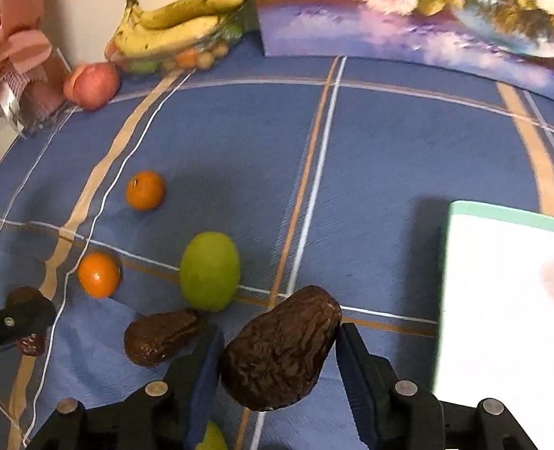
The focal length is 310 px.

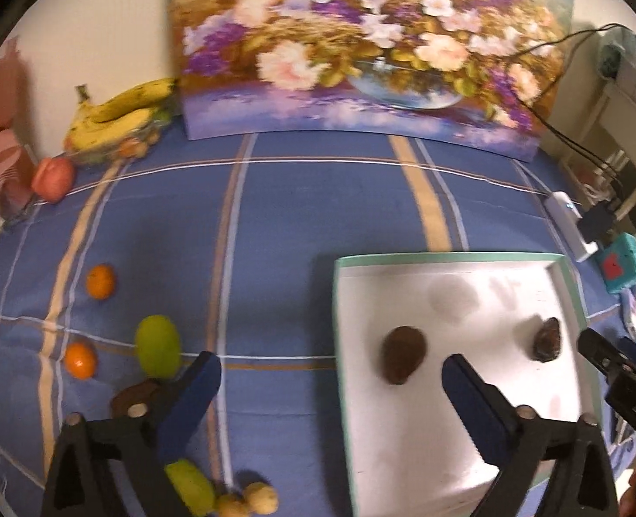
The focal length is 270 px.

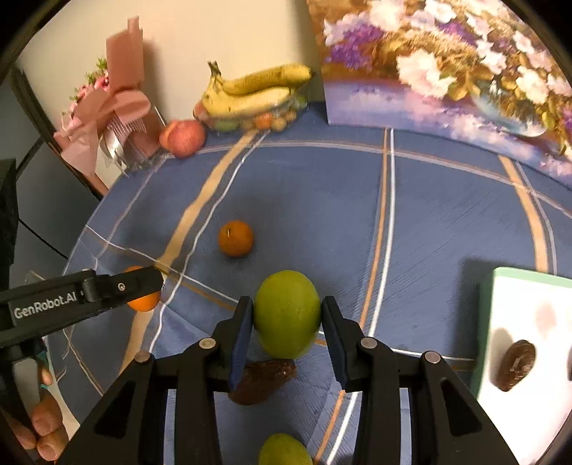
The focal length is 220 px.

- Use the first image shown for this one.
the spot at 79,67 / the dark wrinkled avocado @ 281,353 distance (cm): 54.5
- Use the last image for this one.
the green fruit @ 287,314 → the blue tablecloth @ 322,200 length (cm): 15.0
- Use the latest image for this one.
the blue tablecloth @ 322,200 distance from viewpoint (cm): 22.4
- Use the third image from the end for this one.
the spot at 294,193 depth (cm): 23.0
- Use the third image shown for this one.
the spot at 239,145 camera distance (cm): 33.0
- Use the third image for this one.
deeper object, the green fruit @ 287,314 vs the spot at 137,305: spot at 137,305
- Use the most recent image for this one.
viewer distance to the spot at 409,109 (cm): 23.2
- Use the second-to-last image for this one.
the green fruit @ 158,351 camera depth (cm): 16.4
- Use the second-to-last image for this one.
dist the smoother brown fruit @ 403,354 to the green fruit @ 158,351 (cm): 18.0
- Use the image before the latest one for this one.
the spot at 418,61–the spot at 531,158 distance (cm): 28.9
